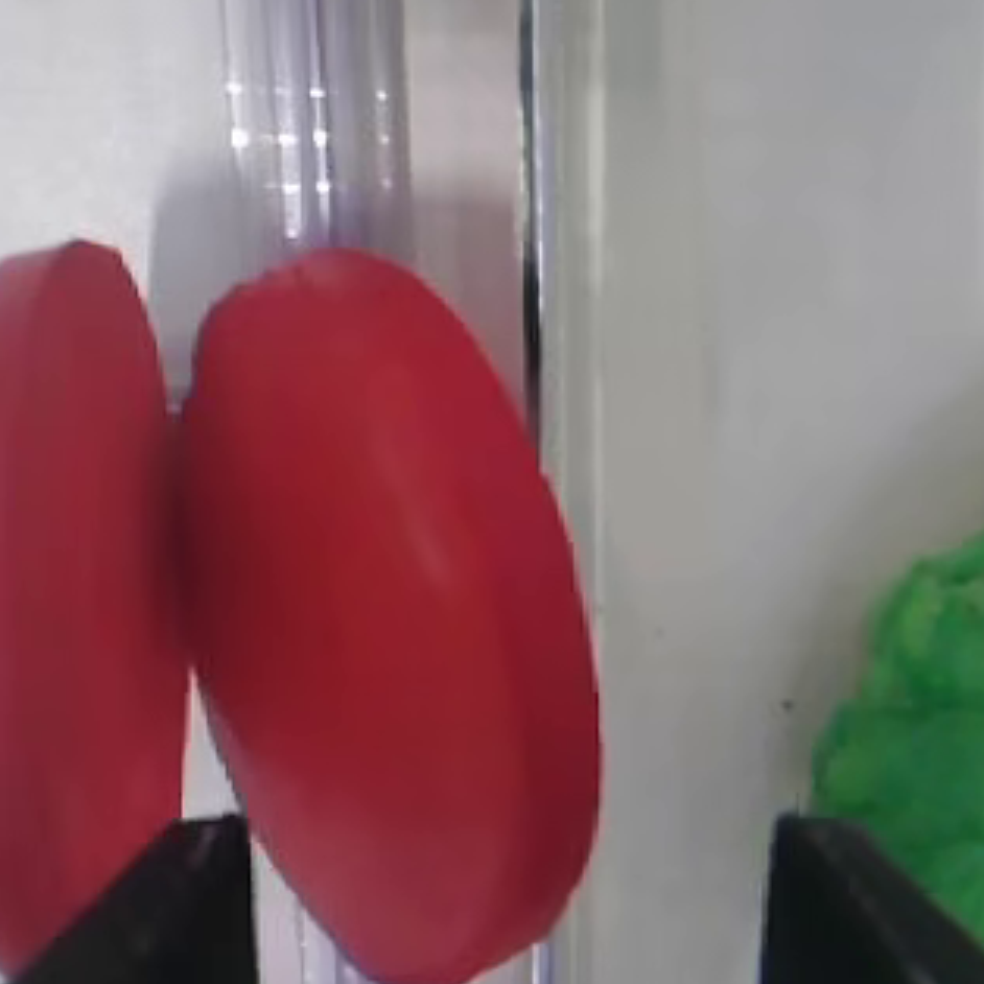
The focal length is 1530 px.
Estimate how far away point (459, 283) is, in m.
0.201
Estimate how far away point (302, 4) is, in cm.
18.9
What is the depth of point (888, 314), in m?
0.204
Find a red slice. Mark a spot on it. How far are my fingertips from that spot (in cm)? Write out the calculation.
Where the fingertips would meet: at (514, 875), depth ≈ 12.1 cm
Red slice: at (377, 562), depth ≈ 14.0 cm
Forward = object depth − fingertip depth = 14.0 − 12.1 = 1.9 cm
Right of the fingertips ≈ -1.2 cm
Down from the fingertips ≈ -2.4 cm
Total distance = √(forward² + right² + down²) = √(1.9² + (-1.2)² + (-2.4)²) = 3.3 cm
